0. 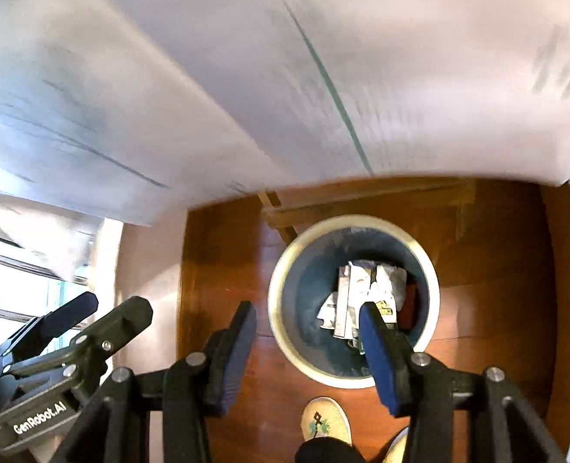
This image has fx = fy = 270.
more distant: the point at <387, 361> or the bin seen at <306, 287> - The bin seen at <306, 287>.
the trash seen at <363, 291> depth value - 46 cm.
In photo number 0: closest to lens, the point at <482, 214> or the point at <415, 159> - The point at <415, 159>.
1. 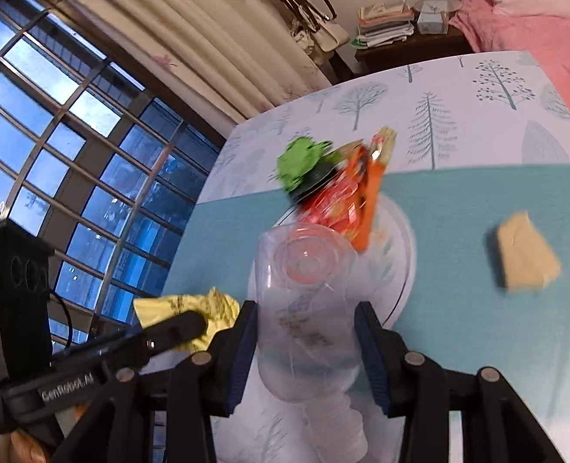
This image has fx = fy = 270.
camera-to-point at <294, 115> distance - 47 cm.
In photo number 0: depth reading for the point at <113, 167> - 11 cm.
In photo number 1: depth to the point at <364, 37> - 78 cm.
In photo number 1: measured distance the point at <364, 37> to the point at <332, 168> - 86 cm.
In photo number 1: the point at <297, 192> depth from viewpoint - 34 cm.
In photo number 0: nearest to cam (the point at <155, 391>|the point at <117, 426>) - The point at <117, 426>.
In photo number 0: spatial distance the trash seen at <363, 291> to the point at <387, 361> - 40 cm.
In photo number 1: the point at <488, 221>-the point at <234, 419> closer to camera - The point at <488, 221>.
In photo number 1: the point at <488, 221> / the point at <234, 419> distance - 34 cm.
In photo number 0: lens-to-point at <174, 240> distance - 73 cm.
